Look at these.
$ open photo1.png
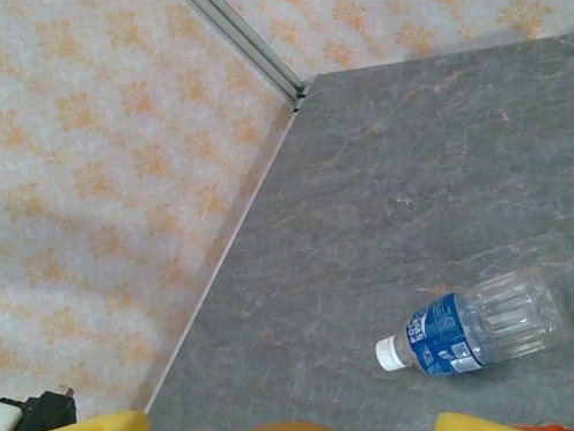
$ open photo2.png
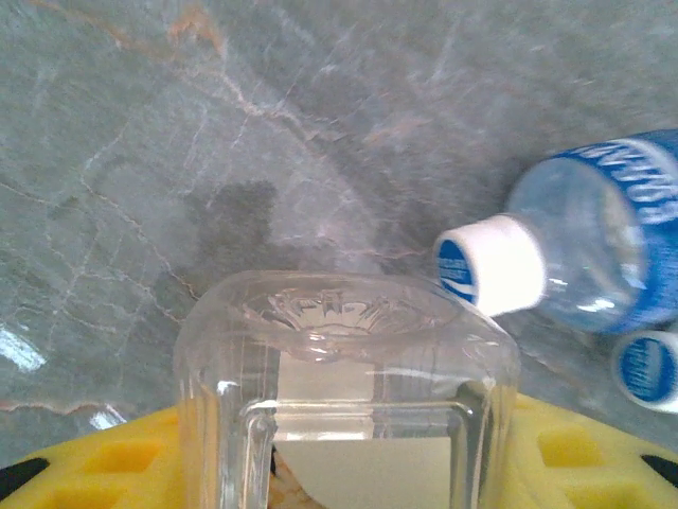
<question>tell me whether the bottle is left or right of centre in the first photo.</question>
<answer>right</answer>
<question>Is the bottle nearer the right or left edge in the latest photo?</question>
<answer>right</answer>
